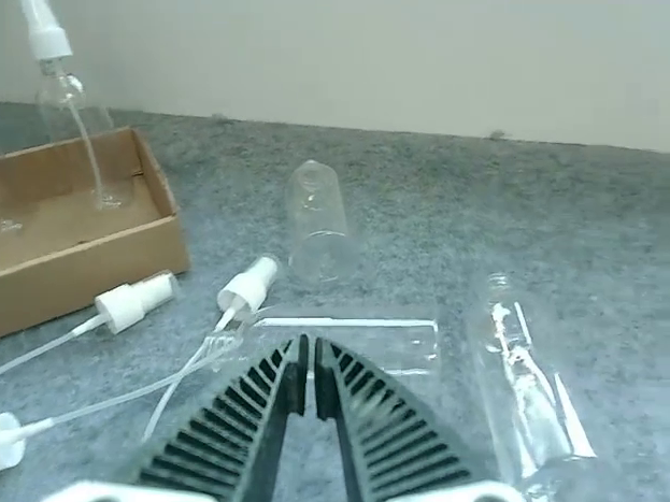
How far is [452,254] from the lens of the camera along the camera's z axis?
1.021ft

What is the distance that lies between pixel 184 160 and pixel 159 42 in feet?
0.41

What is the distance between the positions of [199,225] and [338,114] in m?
0.18

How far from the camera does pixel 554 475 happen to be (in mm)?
200

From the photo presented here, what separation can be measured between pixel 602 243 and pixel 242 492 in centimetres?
30.4

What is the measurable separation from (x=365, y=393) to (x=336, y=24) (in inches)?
14.58

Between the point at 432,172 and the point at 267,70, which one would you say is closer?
the point at 432,172

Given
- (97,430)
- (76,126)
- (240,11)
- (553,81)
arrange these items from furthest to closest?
(240,11), (553,81), (76,126), (97,430)

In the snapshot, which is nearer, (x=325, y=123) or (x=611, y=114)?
(x=611, y=114)

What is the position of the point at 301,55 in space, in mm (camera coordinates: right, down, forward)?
(-29, -171, 427)

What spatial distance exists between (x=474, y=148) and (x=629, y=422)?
25.8 cm

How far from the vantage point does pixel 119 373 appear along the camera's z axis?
0.25 meters

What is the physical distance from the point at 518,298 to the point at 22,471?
261 mm

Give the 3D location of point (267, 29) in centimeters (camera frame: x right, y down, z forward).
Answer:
(-5.8, -19.1, 42.1)

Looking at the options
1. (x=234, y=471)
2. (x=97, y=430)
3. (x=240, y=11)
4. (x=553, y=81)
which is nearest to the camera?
(x=234, y=471)

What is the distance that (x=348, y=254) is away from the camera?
0.29 meters

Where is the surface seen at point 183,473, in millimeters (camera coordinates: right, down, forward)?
(-25, 37, 81)

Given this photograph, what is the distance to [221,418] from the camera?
9.4 centimetres

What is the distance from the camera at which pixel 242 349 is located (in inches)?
10.19

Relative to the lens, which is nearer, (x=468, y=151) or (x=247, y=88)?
(x=468, y=151)

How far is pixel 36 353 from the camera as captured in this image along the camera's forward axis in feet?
0.83

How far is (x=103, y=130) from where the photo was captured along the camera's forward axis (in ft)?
1.11

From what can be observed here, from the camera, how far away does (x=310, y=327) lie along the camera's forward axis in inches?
10.60
